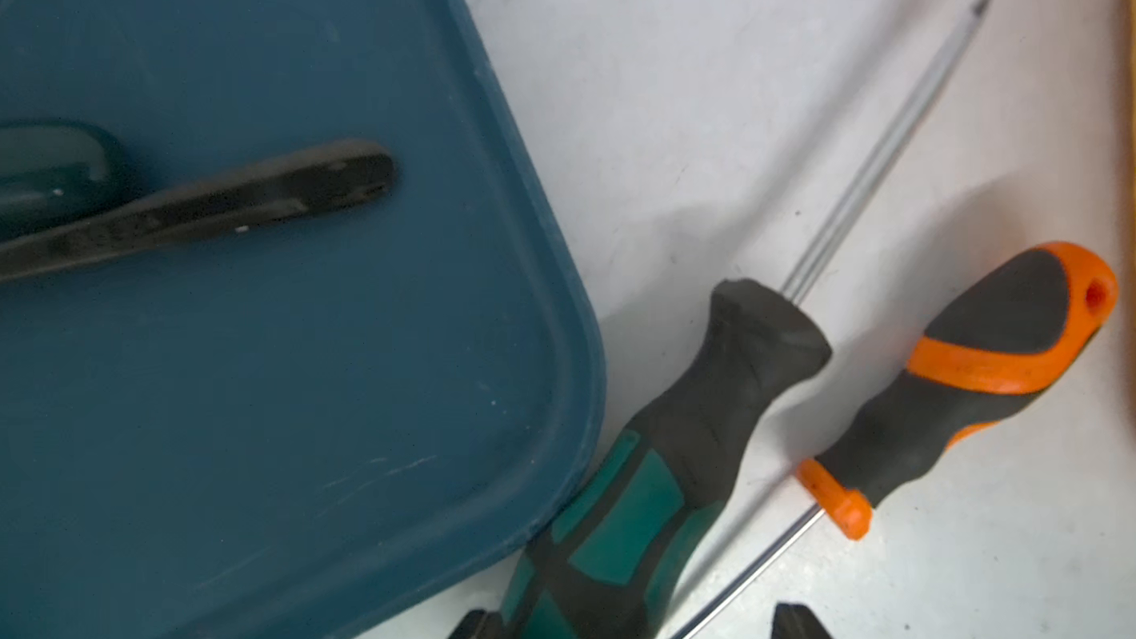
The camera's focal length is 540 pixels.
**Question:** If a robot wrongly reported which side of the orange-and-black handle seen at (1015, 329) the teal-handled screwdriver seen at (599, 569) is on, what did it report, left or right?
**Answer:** Right.

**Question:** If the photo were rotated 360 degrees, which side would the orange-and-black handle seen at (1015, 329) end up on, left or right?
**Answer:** Right.

